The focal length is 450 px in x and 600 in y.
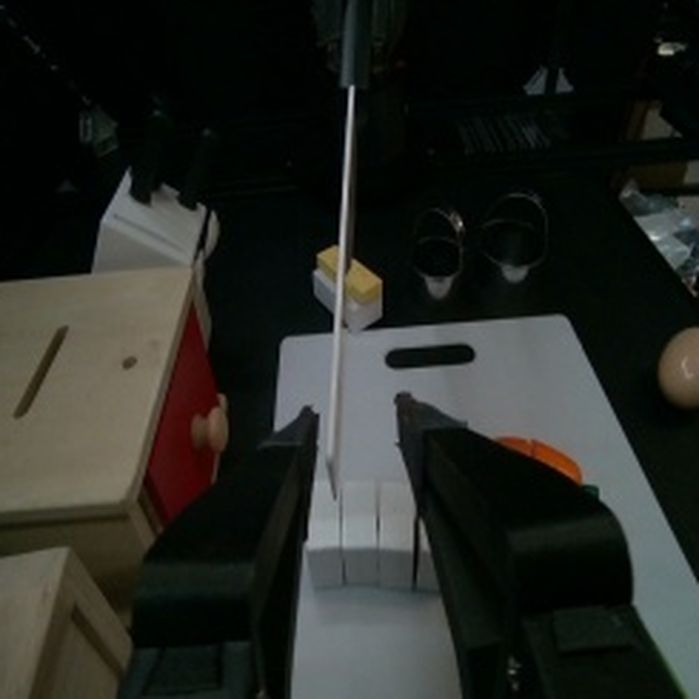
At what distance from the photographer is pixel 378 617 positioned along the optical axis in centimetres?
26.3

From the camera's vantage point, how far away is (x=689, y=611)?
0.26 meters

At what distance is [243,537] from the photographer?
0.08m

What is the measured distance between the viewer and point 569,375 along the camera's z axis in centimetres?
37.6

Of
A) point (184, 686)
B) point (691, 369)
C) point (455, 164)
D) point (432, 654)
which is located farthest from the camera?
point (455, 164)

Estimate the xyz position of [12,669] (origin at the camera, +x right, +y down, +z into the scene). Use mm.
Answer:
(-112, 80, 144)

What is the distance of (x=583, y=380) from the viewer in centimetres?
37.3

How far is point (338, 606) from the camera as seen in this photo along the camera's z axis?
0.877 feet

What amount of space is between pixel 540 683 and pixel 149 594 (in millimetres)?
61

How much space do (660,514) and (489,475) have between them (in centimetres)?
27.9

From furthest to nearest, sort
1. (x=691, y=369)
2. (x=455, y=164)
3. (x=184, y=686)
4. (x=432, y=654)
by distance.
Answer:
1. (x=455, y=164)
2. (x=691, y=369)
3. (x=432, y=654)
4. (x=184, y=686)

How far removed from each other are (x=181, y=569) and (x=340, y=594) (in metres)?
0.22

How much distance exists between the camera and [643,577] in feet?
0.89

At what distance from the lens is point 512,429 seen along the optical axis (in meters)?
0.35

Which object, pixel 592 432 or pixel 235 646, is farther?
pixel 592 432

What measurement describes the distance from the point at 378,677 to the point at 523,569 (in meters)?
0.20

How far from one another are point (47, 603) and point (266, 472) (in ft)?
0.39

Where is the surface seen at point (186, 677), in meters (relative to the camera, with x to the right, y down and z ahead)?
(-0.025, 0.038, 0.067)

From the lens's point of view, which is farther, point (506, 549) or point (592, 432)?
point (592, 432)

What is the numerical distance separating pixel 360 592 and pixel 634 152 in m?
0.58

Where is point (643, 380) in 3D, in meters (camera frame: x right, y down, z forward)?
(0.245, 0.020, 0.371)

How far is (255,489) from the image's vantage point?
0.09 meters

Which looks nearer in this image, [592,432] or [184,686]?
[184,686]
